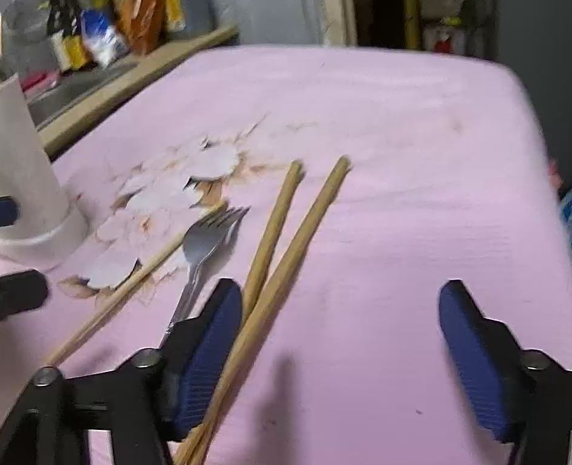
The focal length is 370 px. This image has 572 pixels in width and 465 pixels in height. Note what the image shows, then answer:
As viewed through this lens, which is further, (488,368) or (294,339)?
(294,339)

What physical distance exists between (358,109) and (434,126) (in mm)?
76

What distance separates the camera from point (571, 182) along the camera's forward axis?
0.978m

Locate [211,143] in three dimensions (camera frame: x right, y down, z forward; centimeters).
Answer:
(-6.6, -7.7, 31.7)

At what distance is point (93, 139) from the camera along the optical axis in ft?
1.294

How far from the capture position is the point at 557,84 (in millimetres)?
810

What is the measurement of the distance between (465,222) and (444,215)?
13mm

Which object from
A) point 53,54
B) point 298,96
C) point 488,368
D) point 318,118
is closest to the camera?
point 488,368

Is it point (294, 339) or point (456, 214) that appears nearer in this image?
point (294, 339)

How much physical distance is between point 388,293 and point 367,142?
0.145 meters

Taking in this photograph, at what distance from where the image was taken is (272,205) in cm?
24.1

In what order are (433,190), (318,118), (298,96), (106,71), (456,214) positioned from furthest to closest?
1. (106,71)
2. (298,96)
3. (318,118)
4. (433,190)
5. (456,214)

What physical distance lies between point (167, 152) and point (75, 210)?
4.09 inches

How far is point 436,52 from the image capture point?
1405 mm

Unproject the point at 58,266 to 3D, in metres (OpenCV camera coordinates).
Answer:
(-0.166, 0.029, 0.233)

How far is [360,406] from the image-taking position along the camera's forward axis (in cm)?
13.2

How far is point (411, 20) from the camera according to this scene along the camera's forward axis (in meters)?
1.400

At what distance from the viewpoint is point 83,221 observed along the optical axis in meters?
0.265

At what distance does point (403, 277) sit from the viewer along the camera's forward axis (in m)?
0.170

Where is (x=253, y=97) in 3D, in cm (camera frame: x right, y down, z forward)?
(-3.5, -13.8, 36.6)

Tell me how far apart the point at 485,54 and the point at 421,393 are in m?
1.301

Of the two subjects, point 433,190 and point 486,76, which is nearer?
point 433,190

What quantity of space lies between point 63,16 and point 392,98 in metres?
0.881
